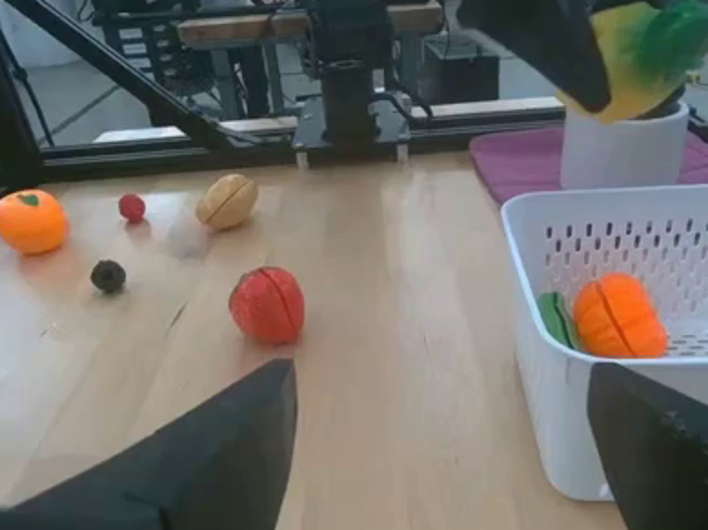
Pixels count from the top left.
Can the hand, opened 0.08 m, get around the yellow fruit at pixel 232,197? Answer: yes
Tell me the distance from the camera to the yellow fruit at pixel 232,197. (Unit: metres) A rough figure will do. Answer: 0.50 m
